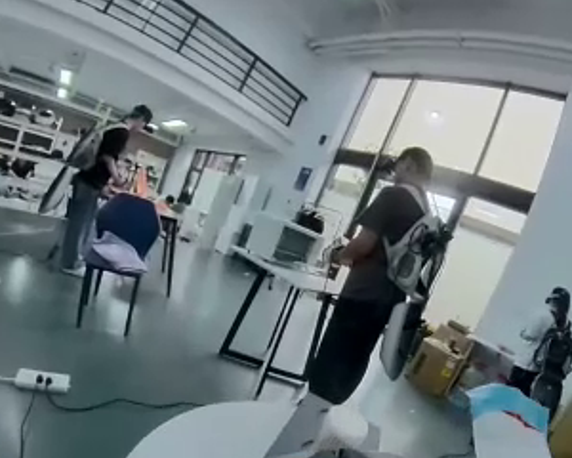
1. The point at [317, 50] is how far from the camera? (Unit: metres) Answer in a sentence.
Looking through the camera, the point at [317, 50] is about 5.982 metres away.
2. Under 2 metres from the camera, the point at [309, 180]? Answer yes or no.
no
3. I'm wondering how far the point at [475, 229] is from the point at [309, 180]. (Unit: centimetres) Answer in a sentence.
The vector from the point at [309, 180] to the point at [475, 229] has a length of 299.9 centimetres.
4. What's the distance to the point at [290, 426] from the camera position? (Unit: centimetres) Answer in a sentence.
The point at [290, 426] has a depth from the camera of 35.7 centimetres.
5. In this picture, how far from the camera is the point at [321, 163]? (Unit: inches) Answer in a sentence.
The estimated depth of the point at [321, 163] from the camera is 214.3 inches.
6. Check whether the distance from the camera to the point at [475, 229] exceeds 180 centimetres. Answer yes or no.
yes
